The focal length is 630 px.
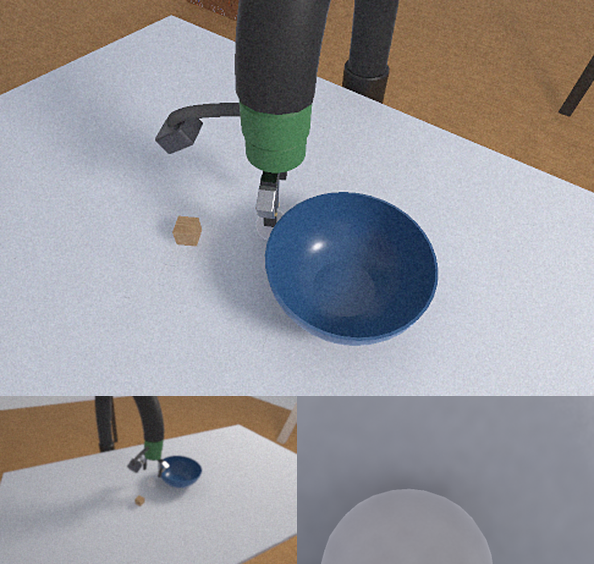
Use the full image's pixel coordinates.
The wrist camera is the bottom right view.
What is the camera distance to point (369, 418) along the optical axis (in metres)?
0.161

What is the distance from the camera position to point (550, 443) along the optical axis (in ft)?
0.541

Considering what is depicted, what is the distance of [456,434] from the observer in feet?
0.535

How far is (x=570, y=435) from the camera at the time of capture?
16.4 centimetres

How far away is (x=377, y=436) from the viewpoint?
0.163m

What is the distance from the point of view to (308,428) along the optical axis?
0.161 meters

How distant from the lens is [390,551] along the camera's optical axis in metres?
0.137

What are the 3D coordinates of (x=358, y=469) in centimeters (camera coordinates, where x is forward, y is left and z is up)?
(16.7, 2.3, 0.3)

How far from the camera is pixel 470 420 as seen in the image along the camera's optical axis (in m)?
0.161

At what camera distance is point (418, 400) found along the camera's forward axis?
0.521ft
